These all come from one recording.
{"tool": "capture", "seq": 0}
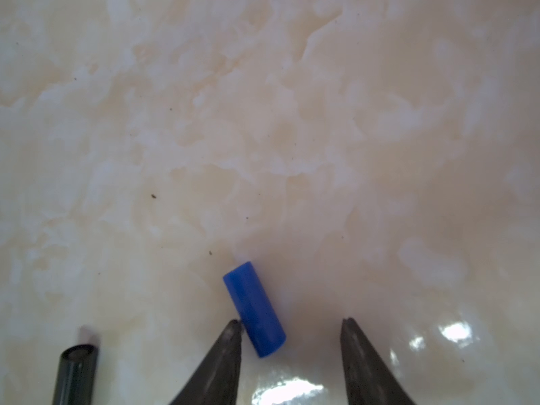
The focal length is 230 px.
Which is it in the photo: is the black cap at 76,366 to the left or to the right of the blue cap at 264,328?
Left.

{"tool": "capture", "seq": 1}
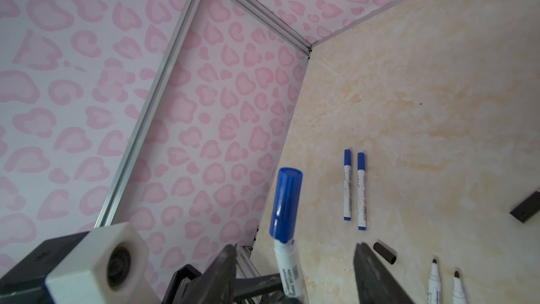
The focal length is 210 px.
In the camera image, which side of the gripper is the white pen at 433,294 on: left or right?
Right.

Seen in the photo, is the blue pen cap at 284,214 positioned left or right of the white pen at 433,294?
Left.

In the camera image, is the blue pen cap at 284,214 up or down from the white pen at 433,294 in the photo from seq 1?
Up.

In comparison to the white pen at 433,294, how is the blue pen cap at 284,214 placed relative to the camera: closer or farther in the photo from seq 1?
Closer.

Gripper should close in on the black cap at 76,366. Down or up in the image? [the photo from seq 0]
Down.

